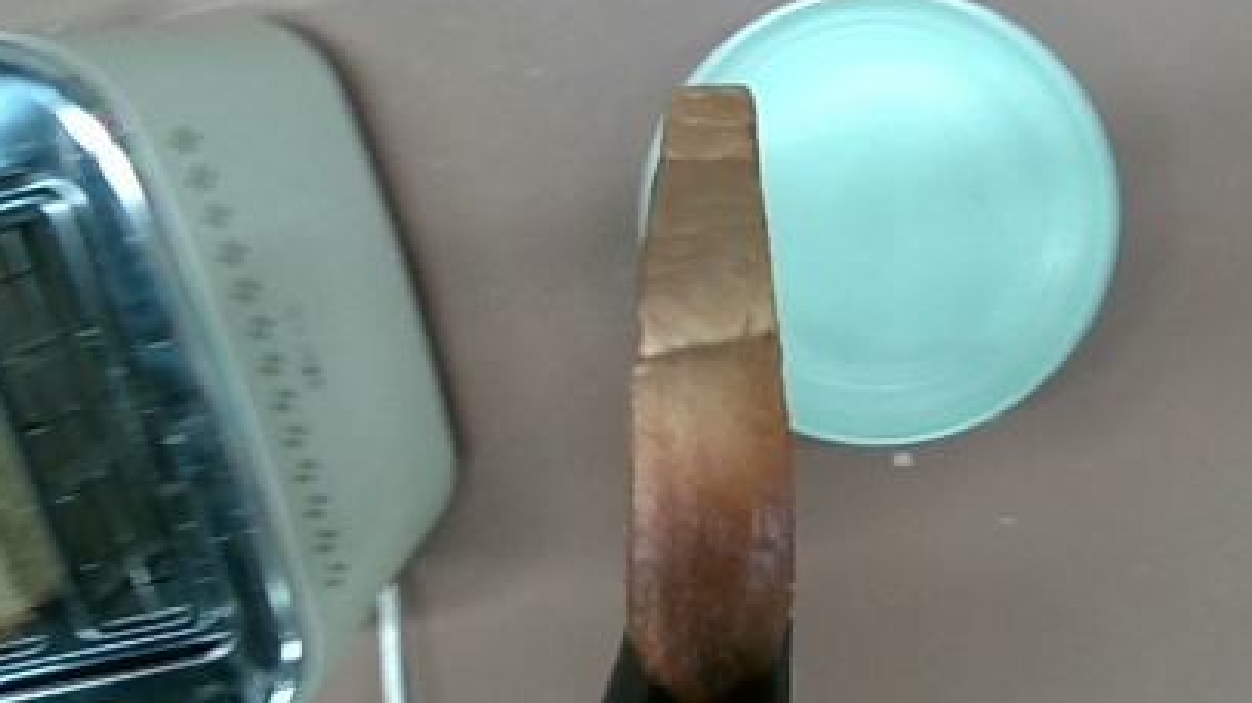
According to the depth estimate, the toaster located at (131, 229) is 35.8 cm from the camera.
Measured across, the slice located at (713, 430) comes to 1.7 cm.
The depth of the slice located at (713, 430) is 13.7 cm.
